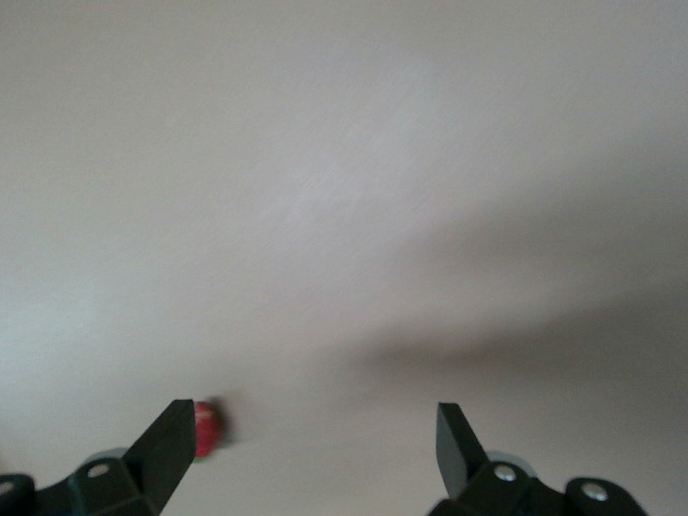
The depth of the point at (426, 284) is 9 inches.
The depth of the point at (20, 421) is 13 inches.
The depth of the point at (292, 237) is 9 inches.
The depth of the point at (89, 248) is 11 inches.
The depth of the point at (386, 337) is 9 inches.
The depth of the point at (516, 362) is 8 inches.
